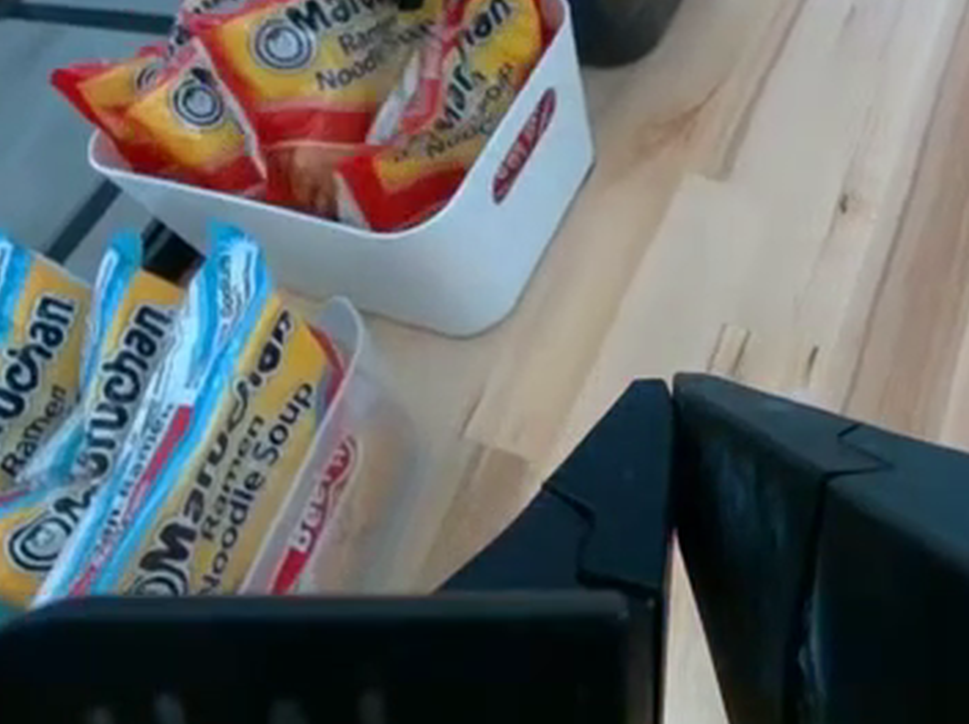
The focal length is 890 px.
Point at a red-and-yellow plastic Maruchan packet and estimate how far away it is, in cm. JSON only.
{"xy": [185, 116], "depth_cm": 38.5}
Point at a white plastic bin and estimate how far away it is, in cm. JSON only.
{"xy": [437, 272], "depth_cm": 34.9}
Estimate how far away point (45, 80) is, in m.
2.042
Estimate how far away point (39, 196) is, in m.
1.776
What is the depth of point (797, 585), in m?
0.062
